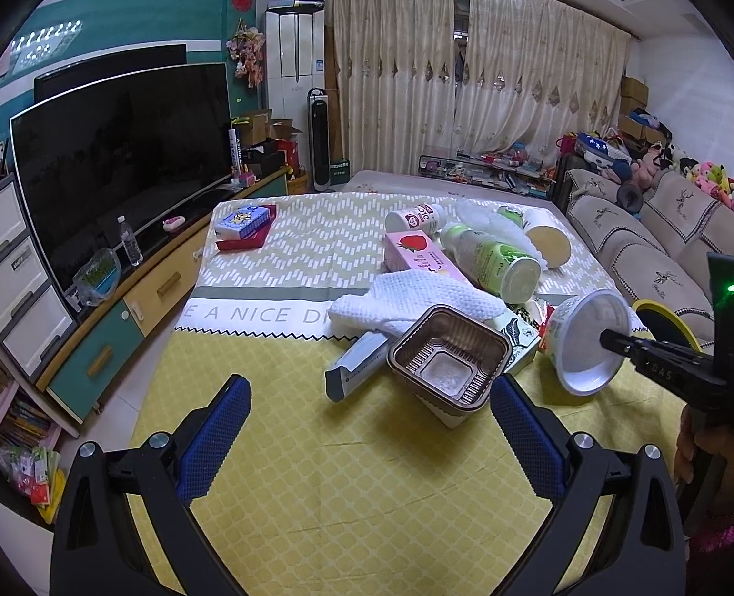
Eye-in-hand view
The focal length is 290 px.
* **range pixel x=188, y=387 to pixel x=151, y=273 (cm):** 114.5
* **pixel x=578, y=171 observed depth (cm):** 165.0
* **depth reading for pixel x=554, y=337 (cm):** 20.1
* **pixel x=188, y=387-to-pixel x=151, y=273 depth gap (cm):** 81.1
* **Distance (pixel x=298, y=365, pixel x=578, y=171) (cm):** 241.4
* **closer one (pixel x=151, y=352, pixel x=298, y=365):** pixel x=298, y=365
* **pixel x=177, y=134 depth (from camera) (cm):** 119.7
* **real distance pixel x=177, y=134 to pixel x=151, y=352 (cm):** 117.4
